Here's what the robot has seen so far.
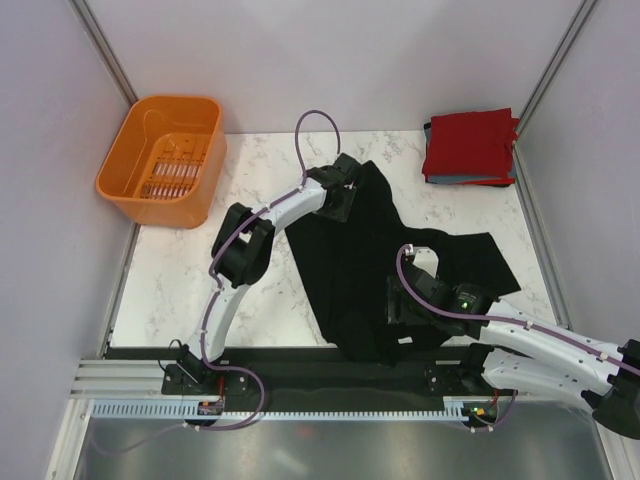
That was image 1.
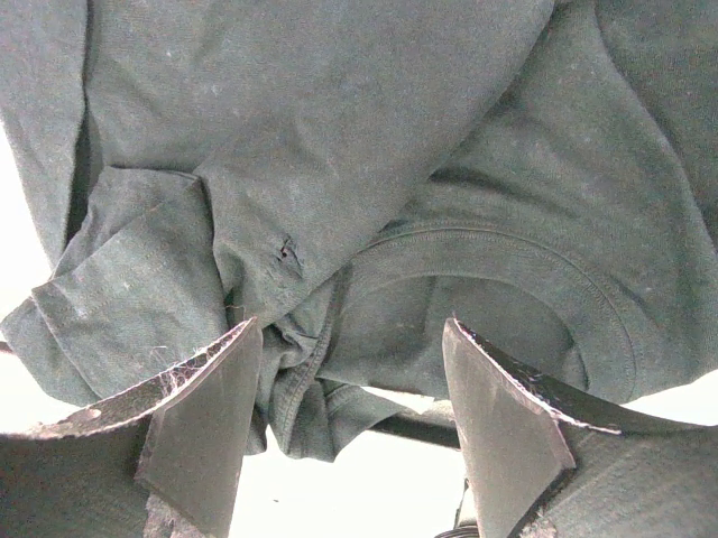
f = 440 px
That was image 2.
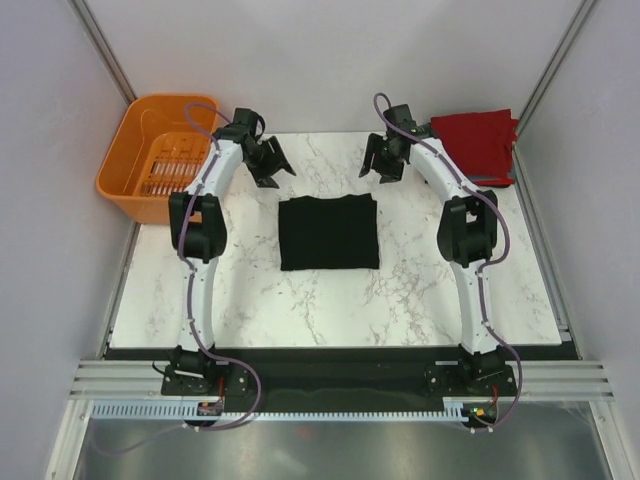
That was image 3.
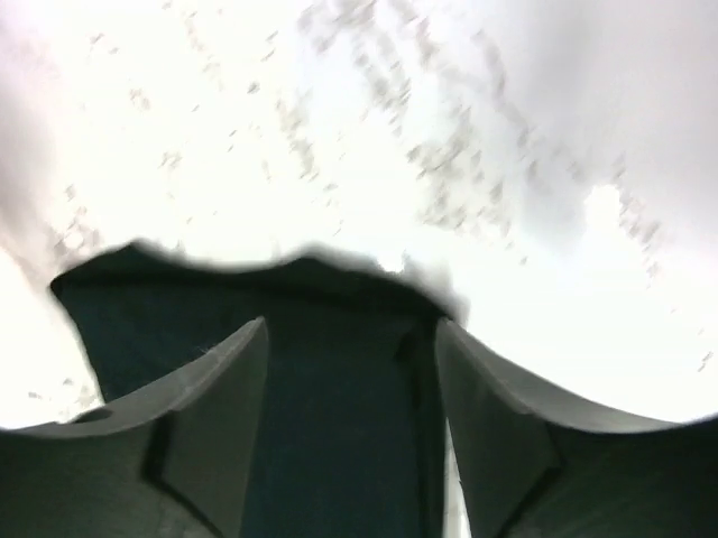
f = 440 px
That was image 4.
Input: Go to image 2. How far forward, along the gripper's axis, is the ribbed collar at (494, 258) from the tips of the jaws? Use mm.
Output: roughly 57 mm
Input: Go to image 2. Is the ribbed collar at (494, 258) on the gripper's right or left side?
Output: right
